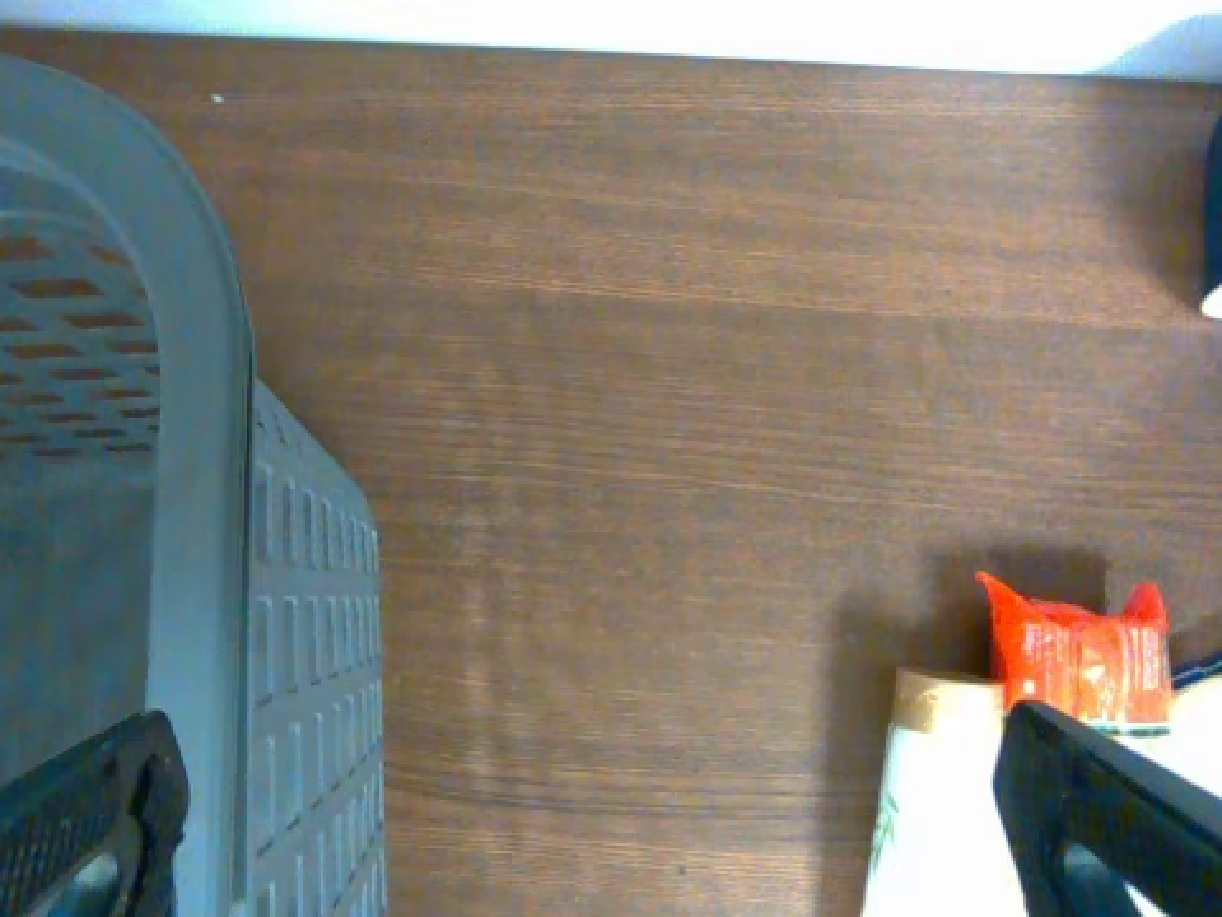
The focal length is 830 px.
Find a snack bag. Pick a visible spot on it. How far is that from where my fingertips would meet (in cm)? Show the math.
Where the fingertips would meet: at (587, 753), depth ≈ 9.5 cm
Snack bag: at (1083, 661), depth ≈ 37.3 cm
Forward = object depth − fingertip depth = 37.3 − 9.5 = 27.8 cm
Right of the fingertips ≈ 22.2 cm
Down from the fingertips ≈ 5.7 cm
Straight-line distance = √(forward² + right² + down²) = √(27.8² + 22.2² + 5.7²) = 36.0 cm
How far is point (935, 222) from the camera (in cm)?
45.9
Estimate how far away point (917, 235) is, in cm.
45.8
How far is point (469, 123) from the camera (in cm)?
47.4
